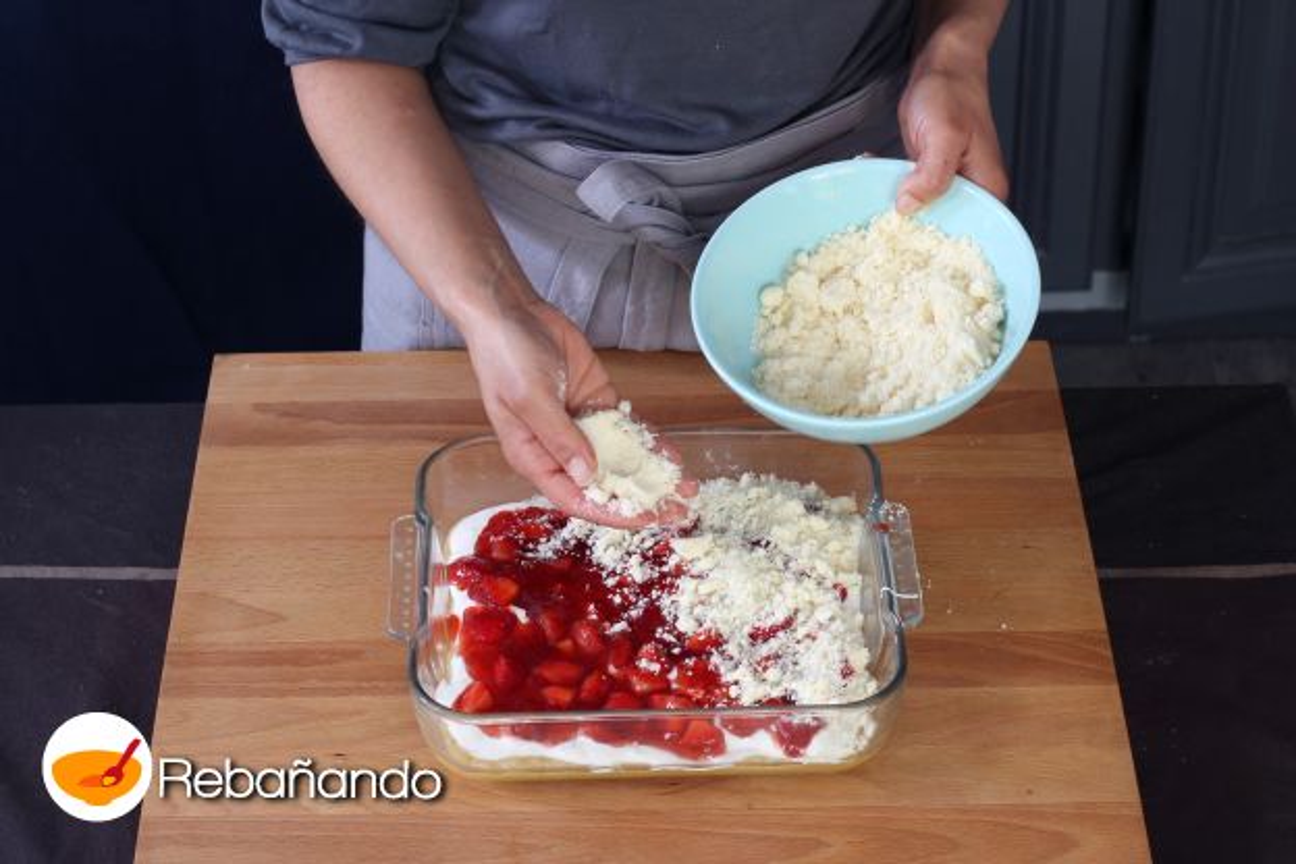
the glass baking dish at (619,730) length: 0.26 meters
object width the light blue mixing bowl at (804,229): 0.18 meters
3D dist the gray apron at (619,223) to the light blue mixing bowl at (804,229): 0.13 meters
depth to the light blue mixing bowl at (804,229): 1.30 meters
